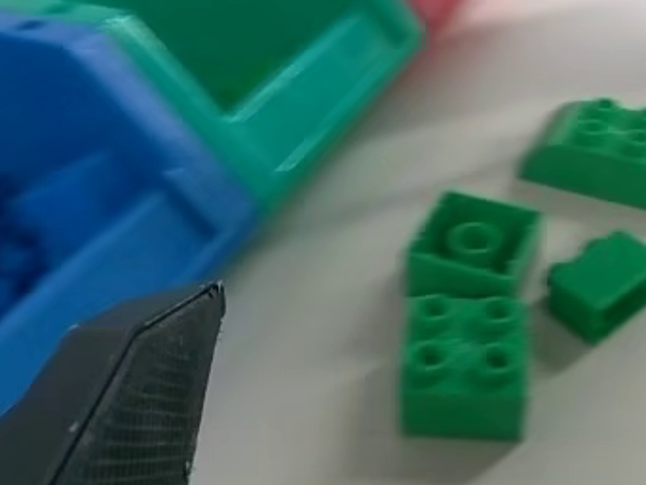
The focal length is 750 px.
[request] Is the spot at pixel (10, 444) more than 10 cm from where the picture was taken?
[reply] no
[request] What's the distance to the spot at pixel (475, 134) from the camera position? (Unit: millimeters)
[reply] I'd say 291 mm.
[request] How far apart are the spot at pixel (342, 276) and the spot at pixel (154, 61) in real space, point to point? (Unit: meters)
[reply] Estimated: 0.084 m.
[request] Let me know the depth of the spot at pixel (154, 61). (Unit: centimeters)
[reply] That's 21.5 cm.
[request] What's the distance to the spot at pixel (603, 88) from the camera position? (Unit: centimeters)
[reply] Estimated at 30.4 cm.
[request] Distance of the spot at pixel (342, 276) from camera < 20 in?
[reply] yes
